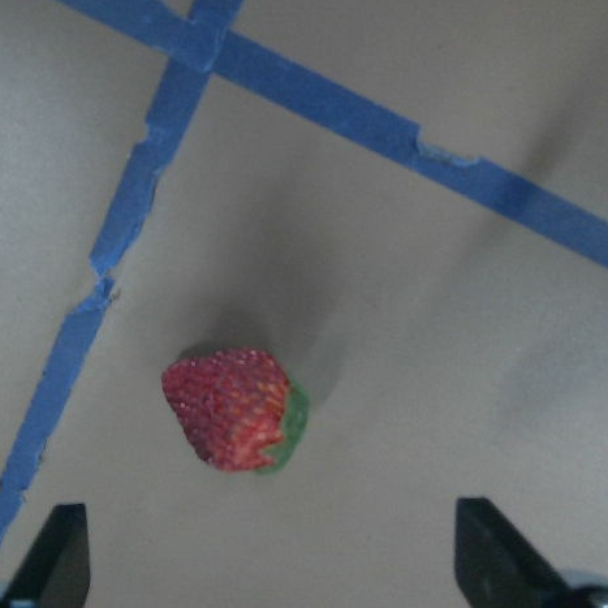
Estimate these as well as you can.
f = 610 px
Q1. Is the strawberry at pixel column 241, row 412 small enough across to fit a 2 centimetres opening?
A1. No

